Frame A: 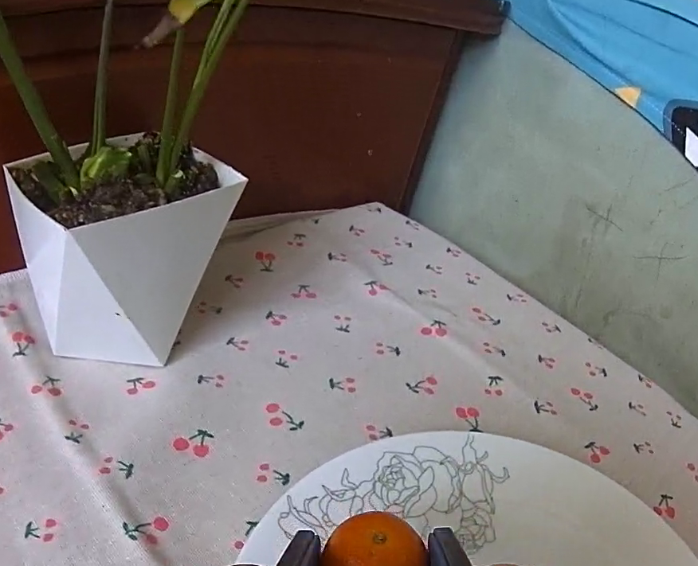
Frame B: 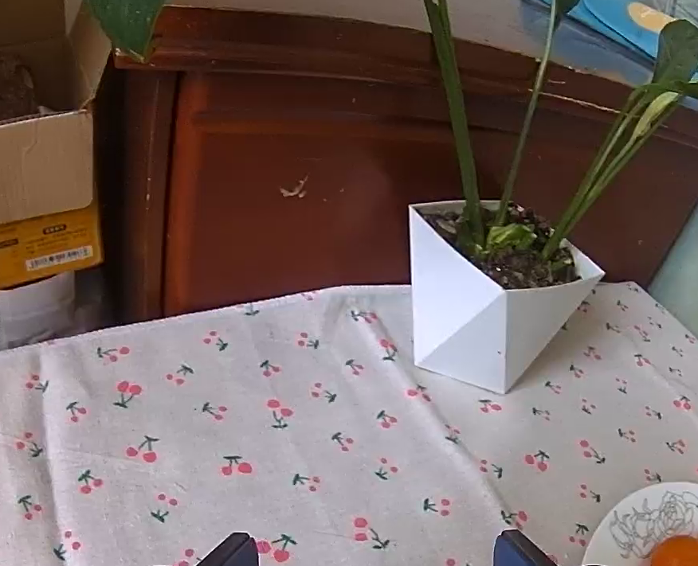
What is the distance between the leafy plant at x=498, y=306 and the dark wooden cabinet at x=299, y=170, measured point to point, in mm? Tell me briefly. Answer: roughly 122 millimetres
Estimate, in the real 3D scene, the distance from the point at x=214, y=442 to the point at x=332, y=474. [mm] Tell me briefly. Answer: The distance is about 58 millimetres.
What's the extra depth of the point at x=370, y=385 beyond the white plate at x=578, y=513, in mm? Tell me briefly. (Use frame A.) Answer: 59 millimetres more distance.
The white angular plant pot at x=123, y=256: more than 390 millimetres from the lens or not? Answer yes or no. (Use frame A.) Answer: No.
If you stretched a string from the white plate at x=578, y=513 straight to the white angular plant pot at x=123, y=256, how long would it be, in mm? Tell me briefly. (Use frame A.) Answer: Looks like 213 millimetres.
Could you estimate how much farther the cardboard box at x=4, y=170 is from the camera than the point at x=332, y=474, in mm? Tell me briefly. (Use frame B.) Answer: The cardboard box at x=4, y=170 is farther by 80 millimetres.
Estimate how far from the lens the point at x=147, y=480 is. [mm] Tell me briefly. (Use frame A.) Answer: It's roughly 208 millimetres from the lens.
